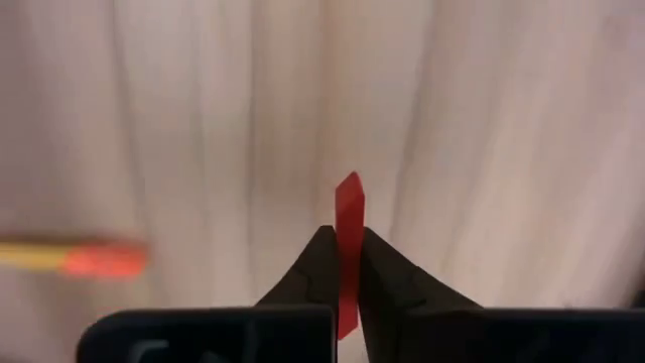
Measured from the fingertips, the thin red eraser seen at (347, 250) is 1.8 centimetres away.
